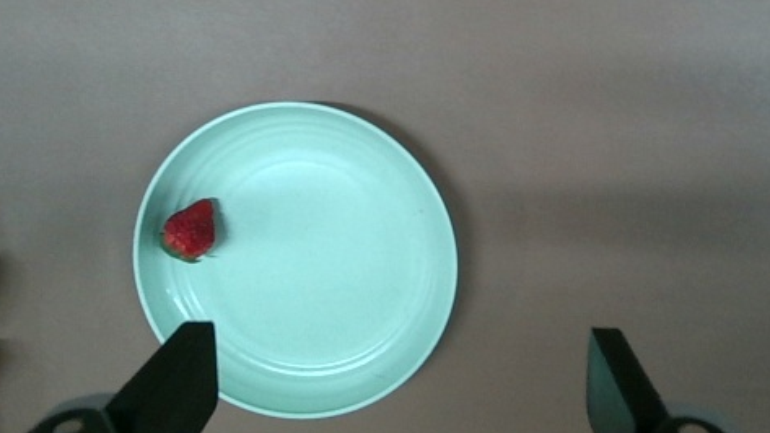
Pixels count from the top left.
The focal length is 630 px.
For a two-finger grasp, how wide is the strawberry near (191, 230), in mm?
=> Close to 40 mm.
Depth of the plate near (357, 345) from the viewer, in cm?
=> I'd estimate 40.4 cm.
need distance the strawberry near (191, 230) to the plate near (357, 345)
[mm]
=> That's roughly 127 mm.
